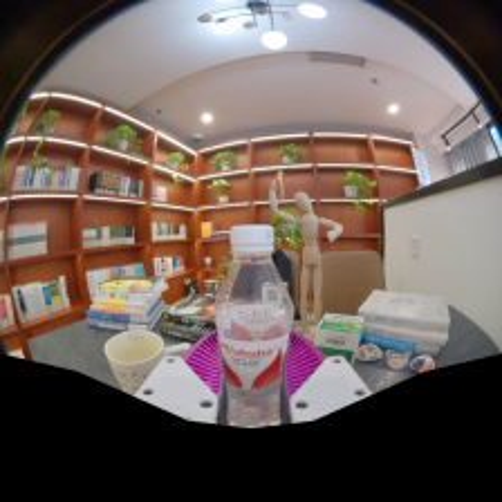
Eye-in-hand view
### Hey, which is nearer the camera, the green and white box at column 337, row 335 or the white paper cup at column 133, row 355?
Going with the white paper cup.

